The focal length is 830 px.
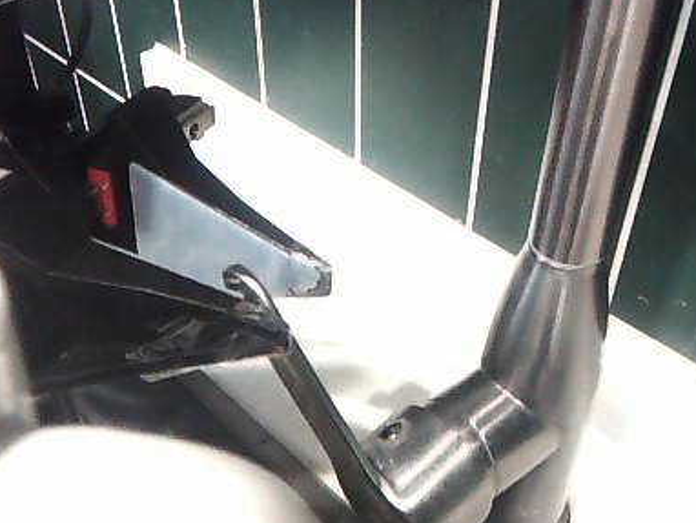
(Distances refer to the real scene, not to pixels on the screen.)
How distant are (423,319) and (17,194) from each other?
8.83 inches

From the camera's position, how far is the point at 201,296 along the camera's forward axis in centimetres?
22.4

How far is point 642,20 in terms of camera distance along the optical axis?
0.647 feet

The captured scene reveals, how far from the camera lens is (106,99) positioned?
66.7 centimetres

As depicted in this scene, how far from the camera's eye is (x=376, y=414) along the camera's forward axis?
37.7 cm

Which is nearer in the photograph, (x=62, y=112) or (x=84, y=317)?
(x=84, y=317)

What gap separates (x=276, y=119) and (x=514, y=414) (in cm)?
28.1

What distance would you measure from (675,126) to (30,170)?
0.21 meters

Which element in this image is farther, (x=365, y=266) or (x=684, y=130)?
(x=365, y=266)

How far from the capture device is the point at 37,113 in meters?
0.25

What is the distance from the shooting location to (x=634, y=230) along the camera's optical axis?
1.076ft

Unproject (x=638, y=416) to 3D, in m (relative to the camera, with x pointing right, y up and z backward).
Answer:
(0.125, -0.067, -0.349)

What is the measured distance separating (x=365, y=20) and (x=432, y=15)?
0.154ft

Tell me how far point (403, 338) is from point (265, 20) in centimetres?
19.3

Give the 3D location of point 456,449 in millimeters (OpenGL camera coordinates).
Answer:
(34, -59, -258)

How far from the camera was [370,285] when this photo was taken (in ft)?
1.42

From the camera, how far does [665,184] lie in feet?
1.01

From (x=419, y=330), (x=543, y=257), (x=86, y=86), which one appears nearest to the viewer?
(x=543, y=257)

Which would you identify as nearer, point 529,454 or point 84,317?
point 84,317

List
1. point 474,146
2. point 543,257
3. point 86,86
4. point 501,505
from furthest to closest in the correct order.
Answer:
point 86,86 > point 474,146 > point 501,505 > point 543,257

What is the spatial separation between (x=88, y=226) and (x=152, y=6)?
0.36 meters

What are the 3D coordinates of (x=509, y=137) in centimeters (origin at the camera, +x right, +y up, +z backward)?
(7.1, 5.4, -35.9)

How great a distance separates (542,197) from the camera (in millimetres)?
237
